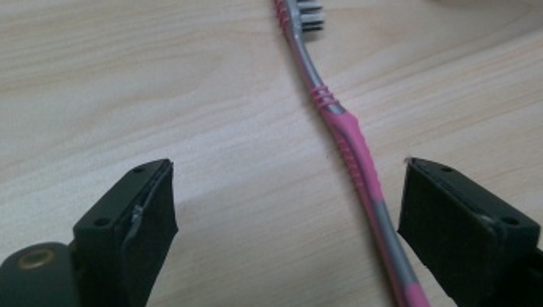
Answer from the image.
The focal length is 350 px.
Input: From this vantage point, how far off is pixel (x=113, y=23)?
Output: roughly 14.2 centimeters
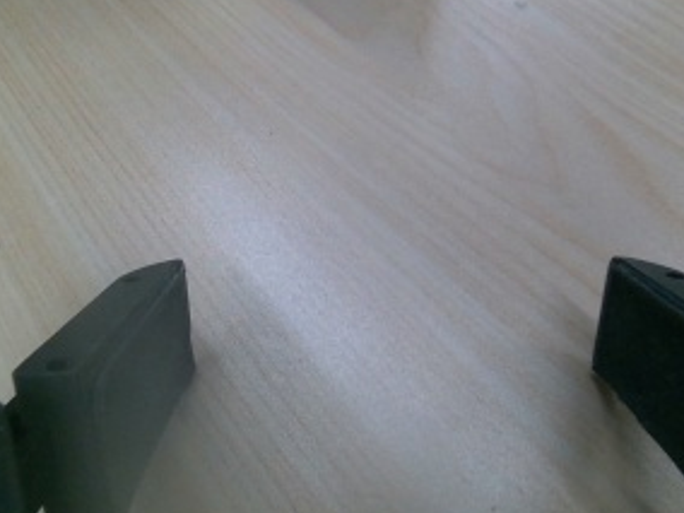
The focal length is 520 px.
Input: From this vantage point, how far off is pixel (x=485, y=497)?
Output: roughly 11.7 centimeters
